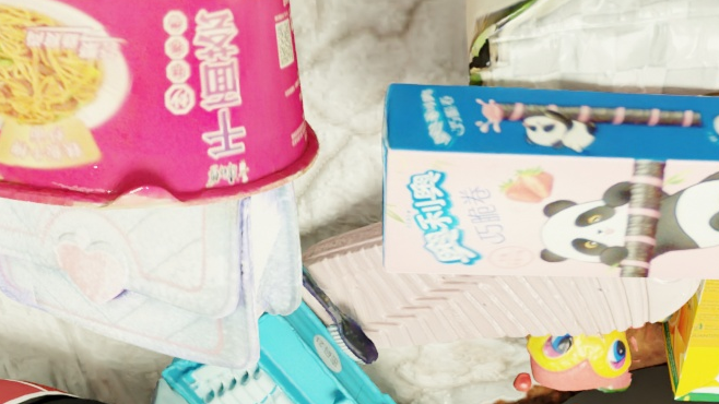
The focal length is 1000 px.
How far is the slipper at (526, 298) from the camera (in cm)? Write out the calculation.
Opposite edges: (304, 253), (667, 318)
Physical size across the line of sight: about 19.4 cm
Apparent size = sqrt((667 - 304)^2 + (318 - 253)^2) = 369 px
Depth = focal length * physical size / apparent size = 1000 * 19.4 / 369 = 52.6 cm
